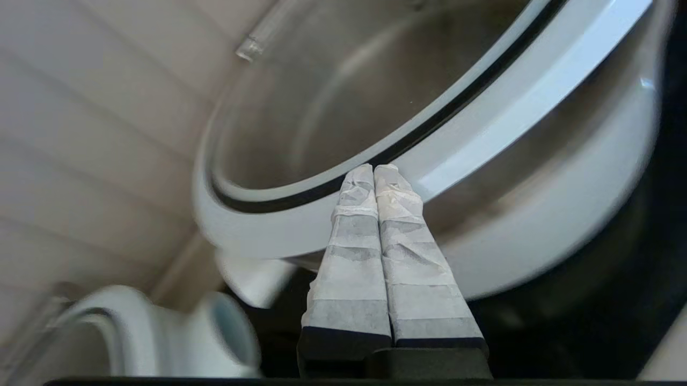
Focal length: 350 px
Q: What distance separates the surface at [52, 369] from the camera (cm)? A rough figure will do. Number only.
A: 36
Q: How far apart, point to point, are the surface at [58, 361] and the surface at [104, 175] (cm)? A rough figure will do. Number only.
A: 20
Q: Along the viewing direction, how far away is the surface at [104, 175] (cm)? A rough figure will do. Number only.
A: 39
Q: how far is it the surface at [52, 369] to the surface at [151, 269]
Measure in cm. A rough figure will do. Number only.
A: 14
Q: Report the depth value at the surface at [155, 307]. Measure in cm. A rough figure will do. Number only.
A: 30
Q: Depth-wise, which is further back, the surface at [151, 269] or the surface at [62, 227]?
A: surface at [151, 269]
Q: Depth to the surface at [80, 45], please. Measure in cm. A rough figure will do. Number only.
A: 34
Q: Say the depth of the surface at [58, 361]. Measure in cm. A rough figure will do. Number only.
A: 36
